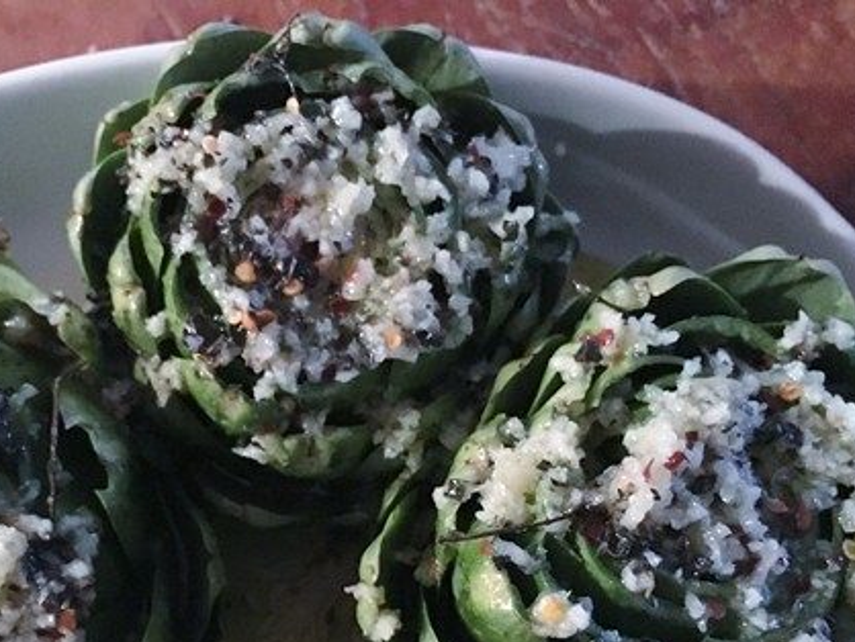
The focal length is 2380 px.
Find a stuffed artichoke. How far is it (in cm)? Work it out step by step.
Location: (316, 252)
Edges: (209, 497), (414, 27)
Apparent size = sqrt((414 - 209)^2 + (497 - 27)^2) = 513 px
Physical size: about 10.0 cm
Distance from the camera = focal length * physical size / apparent size = 2380 * 10.0 / 513 = 46.4 cm
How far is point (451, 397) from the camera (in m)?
0.477
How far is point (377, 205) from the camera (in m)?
0.463
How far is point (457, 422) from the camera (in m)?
0.479
